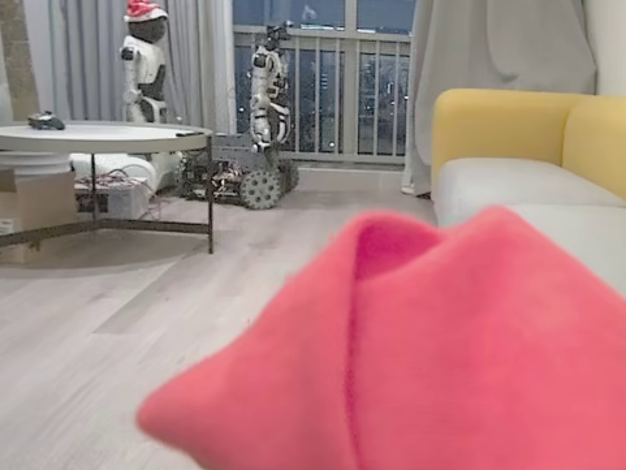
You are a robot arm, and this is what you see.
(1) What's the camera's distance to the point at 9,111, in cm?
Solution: 306.3 cm
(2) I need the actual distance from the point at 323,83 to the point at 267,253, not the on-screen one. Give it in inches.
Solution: 68.3 in
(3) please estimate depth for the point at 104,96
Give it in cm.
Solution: 373.4 cm
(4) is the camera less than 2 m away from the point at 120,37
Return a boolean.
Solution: false
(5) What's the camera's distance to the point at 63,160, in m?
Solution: 2.634 m
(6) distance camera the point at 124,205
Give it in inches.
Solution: 122.6 in
